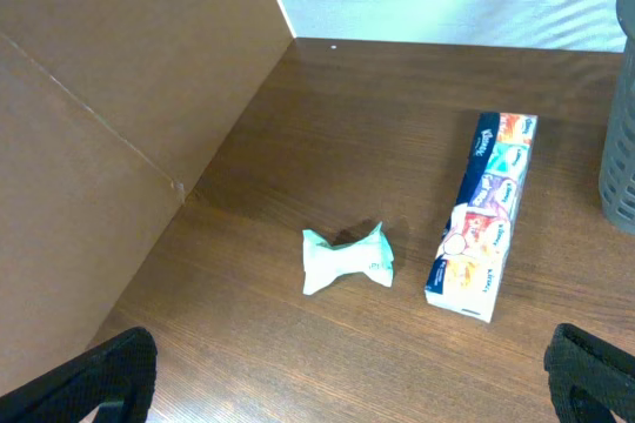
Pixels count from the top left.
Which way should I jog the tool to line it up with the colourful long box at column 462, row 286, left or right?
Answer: Right.
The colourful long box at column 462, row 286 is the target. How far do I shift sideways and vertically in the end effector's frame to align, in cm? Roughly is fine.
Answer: 11 centimeters right, 18 centimeters down.
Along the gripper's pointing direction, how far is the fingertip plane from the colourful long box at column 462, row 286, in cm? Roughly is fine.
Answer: 26 centimeters.
